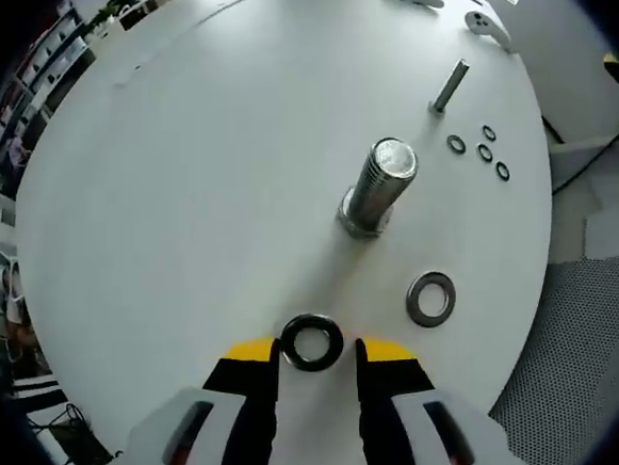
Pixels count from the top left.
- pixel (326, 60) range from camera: 18cm
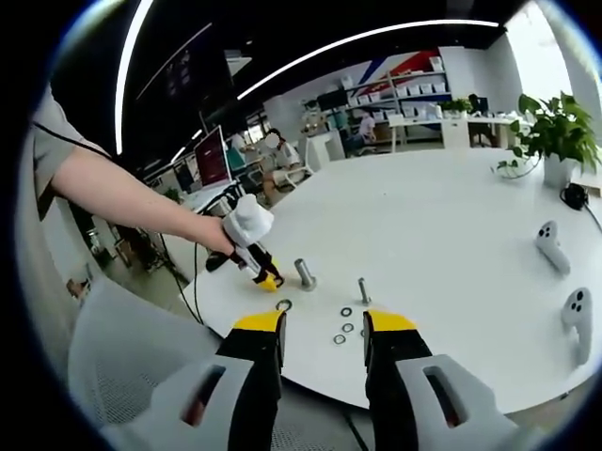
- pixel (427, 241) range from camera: 38cm
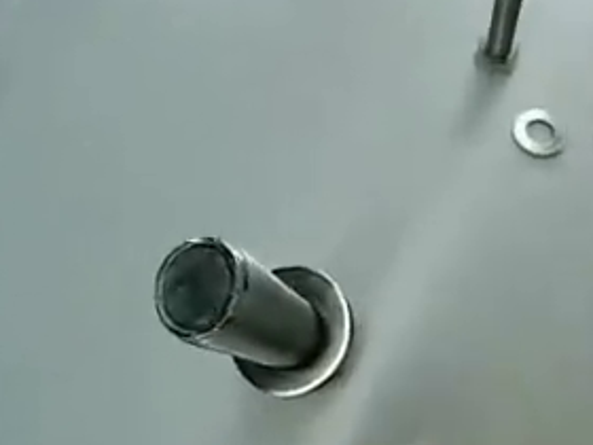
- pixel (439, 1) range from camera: 18cm
